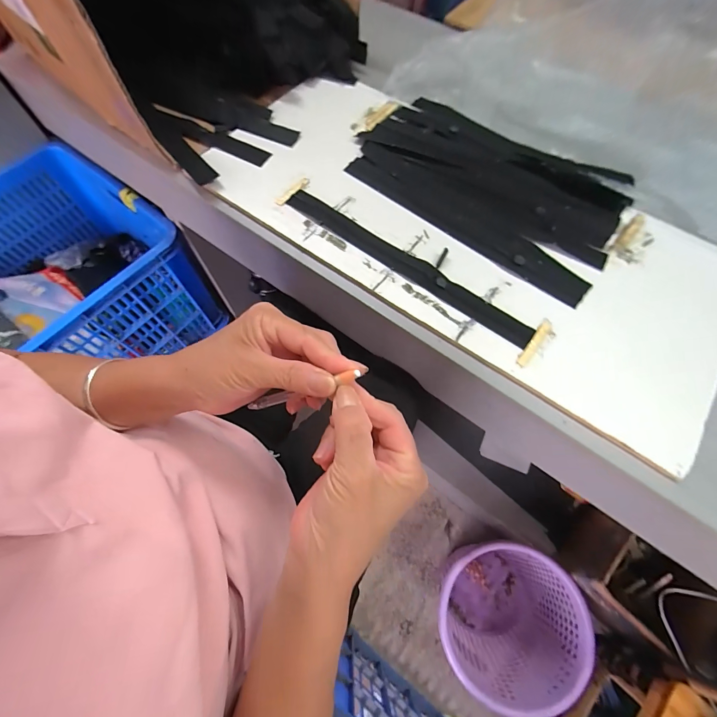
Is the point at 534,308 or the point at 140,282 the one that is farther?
the point at 140,282

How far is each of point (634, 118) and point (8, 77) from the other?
3.422 ft

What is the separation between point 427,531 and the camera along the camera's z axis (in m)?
0.98

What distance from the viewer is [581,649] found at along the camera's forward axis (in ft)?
2.12

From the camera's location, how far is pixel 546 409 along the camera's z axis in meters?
0.36

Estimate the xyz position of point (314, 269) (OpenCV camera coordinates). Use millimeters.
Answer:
(-55, -112, 437)

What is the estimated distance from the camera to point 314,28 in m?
0.55

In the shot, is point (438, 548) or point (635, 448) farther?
point (438, 548)

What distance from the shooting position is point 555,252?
1.414ft

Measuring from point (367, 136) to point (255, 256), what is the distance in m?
0.24

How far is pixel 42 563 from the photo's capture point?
0.16 metres

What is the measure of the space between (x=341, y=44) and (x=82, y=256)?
2.481ft

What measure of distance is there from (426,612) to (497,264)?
0.88m

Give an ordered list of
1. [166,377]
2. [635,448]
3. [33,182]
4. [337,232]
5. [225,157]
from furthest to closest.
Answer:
[33,182] > [225,157] > [337,232] > [635,448] > [166,377]

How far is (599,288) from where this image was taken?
1.357 ft

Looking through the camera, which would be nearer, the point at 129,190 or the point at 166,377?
the point at 166,377

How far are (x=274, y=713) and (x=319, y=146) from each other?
0.60m

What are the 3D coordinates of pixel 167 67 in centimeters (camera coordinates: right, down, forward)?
(-29.2, -44.5, 53.1)

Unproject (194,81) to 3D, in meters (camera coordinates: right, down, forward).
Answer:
(-0.251, -0.423, 0.530)

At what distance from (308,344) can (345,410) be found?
0.177 feet

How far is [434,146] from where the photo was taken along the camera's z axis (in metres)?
0.49

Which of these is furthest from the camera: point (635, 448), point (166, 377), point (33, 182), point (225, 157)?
point (33, 182)

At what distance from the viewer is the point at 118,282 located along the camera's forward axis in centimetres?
60.4
